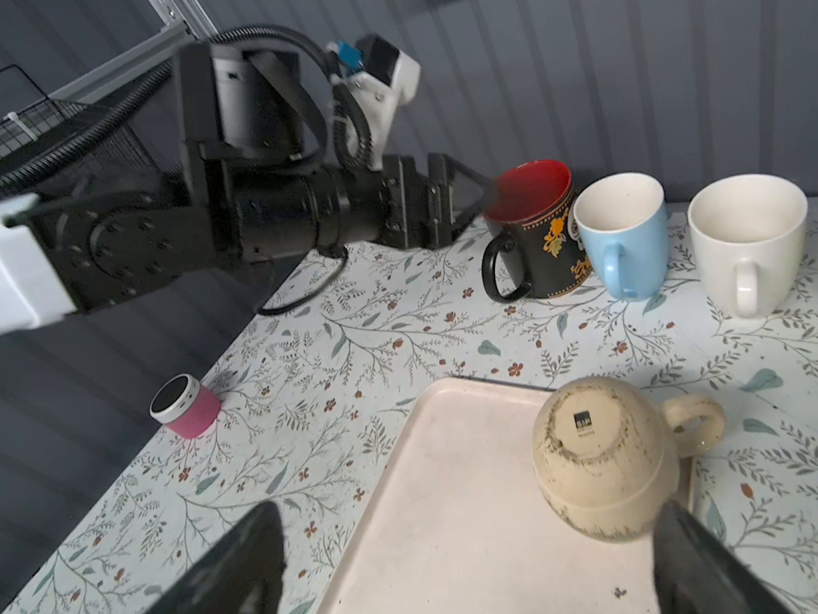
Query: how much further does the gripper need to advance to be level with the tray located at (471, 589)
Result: roughly 14.1 cm
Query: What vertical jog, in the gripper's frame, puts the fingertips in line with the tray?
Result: down: 26.4 cm
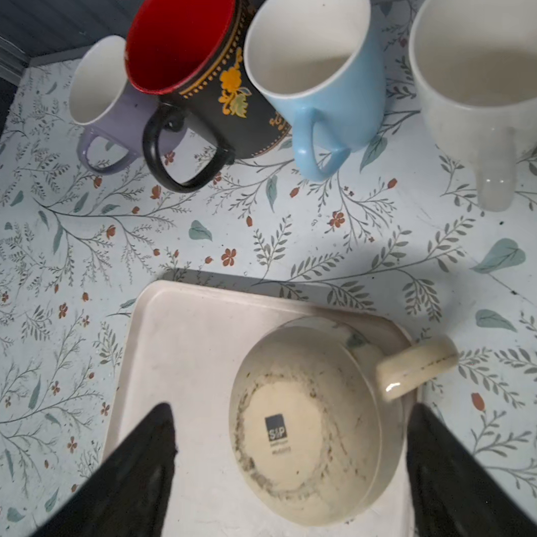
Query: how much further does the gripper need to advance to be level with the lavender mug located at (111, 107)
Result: roughly 25.2 cm
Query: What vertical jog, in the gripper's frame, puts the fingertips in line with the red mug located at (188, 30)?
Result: up: 10.0 cm
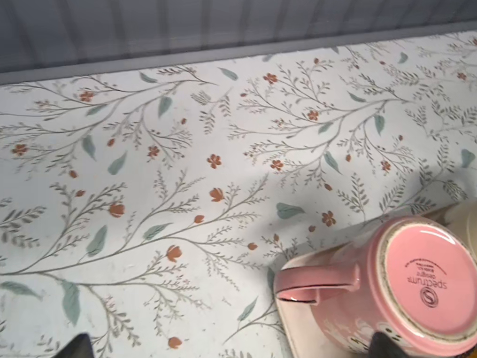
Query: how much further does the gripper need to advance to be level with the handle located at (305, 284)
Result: roughly 12.2 cm
